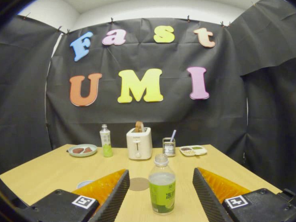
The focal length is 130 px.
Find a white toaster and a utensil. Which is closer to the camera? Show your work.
White toaster: at (139, 143), depth ≈ 62.7 cm
Utensil: at (168, 146), depth ≈ 70.7 cm
Depths: 62.7 < 70.7
Closer to the camera: white toaster
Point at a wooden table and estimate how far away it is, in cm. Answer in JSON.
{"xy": [62, 167], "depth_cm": 43.3}
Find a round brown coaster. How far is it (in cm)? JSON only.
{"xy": [139, 184], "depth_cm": 40.0}
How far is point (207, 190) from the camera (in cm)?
9.0
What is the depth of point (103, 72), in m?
0.90
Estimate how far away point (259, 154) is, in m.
0.76
